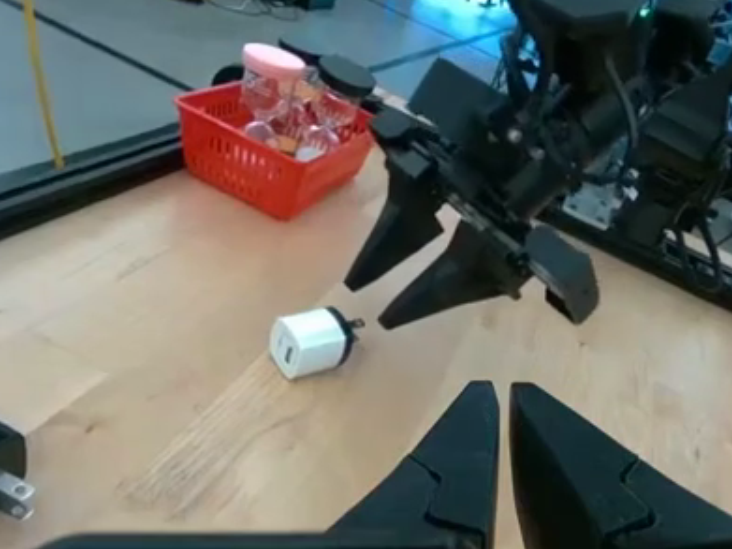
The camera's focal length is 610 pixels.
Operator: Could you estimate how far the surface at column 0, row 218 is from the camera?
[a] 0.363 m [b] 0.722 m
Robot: a
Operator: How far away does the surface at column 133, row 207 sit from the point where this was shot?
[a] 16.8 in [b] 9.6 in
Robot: a
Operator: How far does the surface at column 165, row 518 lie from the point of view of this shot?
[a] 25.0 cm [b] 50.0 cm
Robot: a
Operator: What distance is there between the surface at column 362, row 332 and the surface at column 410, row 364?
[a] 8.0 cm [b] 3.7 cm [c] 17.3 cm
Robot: b
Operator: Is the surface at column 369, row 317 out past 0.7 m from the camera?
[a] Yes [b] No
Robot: b
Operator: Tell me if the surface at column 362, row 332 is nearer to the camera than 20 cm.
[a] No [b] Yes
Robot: a
